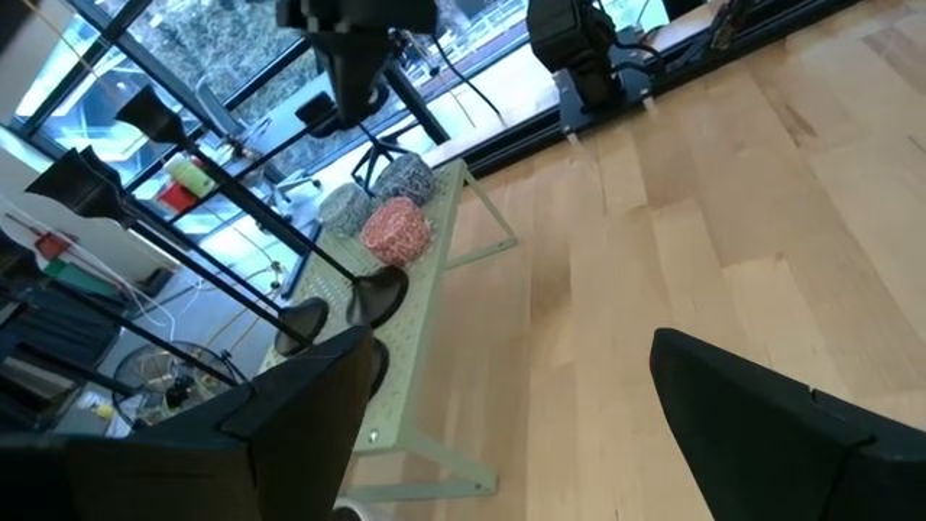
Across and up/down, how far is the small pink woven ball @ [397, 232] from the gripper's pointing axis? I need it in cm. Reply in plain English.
In the gripper's own frame, pointing the fingers straight at the small pink woven ball @ [397, 232] calls for a shift of 7.4 cm left and 6.0 cm down.
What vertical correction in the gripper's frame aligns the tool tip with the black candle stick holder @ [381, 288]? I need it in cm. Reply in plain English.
The up/down offset of the black candle stick holder @ [381, 288] from the tool axis, in the gripper's frame, is 10.7 cm down.
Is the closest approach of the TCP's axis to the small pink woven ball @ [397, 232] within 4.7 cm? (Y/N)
N
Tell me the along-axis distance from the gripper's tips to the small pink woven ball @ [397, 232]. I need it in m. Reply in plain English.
In the pointing direction, the distance still to close between the jaws and the small pink woven ball @ [397, 232] is 0.307 m.
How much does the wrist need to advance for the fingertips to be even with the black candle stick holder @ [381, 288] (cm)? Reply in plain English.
The forward offset of the black candle stick holder @ [381, 288] from the gripper's fingertips along the gripper's pointing direction is 29.0 cm.
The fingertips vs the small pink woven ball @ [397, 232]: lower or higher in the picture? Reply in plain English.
In the picture, the fingertips appear lower than the small pink woven ball @ [397, 232].
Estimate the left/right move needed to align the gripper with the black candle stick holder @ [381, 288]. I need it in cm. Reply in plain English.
Seen from the wrist camera, the black candle stick holder @ [381, 288] is offset from the fingertips by 8.8 cm left.
